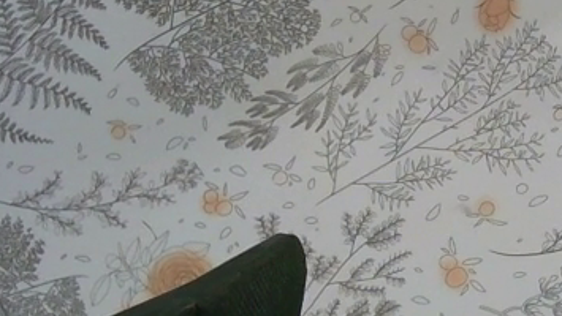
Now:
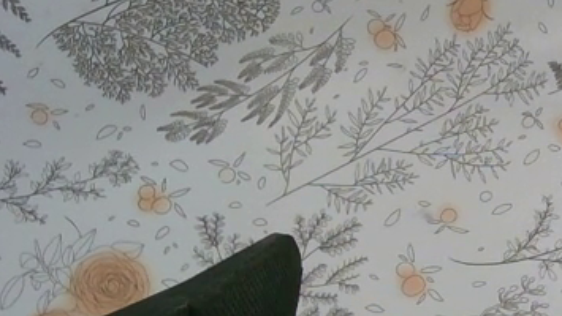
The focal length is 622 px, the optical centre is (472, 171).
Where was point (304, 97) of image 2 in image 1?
[346, 102]
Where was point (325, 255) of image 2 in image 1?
[372, 249]
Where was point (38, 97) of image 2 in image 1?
[117, 114]
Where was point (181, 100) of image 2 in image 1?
[237, 111]
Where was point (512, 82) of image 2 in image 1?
[541, 77]
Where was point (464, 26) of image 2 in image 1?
[492, 26]
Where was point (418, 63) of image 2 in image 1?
[451, 65]
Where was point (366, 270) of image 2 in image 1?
[411, 264]
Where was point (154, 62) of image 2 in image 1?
[212, 77]
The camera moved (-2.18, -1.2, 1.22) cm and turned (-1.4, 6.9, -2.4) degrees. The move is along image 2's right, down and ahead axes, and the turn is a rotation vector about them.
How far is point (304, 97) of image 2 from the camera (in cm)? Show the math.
In image 1: (346, 102)
Lens distortion: small
With the camera's turn undone = (346, 102) rotated by (1.4, -6.9, 2.4) degrees = (269, 77)
Disparity in x = 269 - 304 = -35 px
Pixels from centre = 269 - 472 = -203 px
Depth = (focal length · move right - pixels from centre · move ahead) / disparity = (622 · (-2.18) - (-203) · 1.22) / (-35) = (-1355.96 - (-247.66)) / (-35) = -1108.3 / (-35) = 31.7 cm
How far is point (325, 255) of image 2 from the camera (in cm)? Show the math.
In image 1: (372, 249)
Lens distortion: small
With the camera's turn undone = (372, 249) rotated by (1.4, -6.9, 2.4) degrees = (291, 230)
Disparity in x = 291 - 325 = -34 px
Pixels from centre = 291 - 472 = -181 px
Depth = (focal length · move right - pixels from centre · move ahead) / disparity = (622 · (-2.18) - (-181) · 1.22) / (-34) = (-1355.96 - (-220.82)) / (-34) = -1135.14 / (-34) = 33.4 cm
